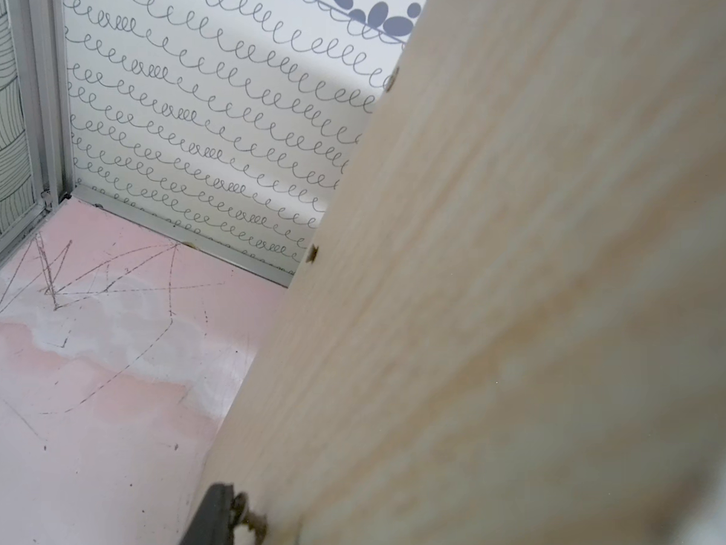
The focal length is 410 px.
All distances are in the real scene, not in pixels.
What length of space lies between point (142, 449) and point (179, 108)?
0.301 meters

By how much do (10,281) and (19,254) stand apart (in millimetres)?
32

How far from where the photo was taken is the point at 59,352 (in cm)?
30.7

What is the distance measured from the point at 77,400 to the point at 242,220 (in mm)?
249

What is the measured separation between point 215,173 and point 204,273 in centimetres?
10.4

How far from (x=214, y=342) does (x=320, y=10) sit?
29.2 cm

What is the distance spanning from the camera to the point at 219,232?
47.9 cm

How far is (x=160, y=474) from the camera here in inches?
11.55

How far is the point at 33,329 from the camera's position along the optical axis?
0.306 metres

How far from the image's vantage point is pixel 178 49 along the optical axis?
348mm

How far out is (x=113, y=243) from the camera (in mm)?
396

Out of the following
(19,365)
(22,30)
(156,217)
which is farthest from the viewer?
(156,217)

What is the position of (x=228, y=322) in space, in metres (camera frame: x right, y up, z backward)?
(-0.142, -0.049, -0.406)

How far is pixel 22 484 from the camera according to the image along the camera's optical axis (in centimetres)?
24.5

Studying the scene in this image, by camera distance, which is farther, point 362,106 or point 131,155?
point 131,155

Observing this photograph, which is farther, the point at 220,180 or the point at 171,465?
the point at 220,180

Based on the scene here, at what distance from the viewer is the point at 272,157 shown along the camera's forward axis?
16.31 inches

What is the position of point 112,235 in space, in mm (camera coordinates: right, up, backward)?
(-273, 38, -401)

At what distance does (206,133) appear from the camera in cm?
39.9

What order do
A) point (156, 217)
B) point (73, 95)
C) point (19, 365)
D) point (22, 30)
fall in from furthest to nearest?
point (156, 217) → point (73, 95) → point (22, 30) → point (19, 365)

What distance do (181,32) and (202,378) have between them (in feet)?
0.964

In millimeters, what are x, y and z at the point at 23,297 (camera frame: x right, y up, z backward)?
(-307, -22, -317)

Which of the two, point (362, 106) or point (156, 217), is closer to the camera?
point (362, 106)
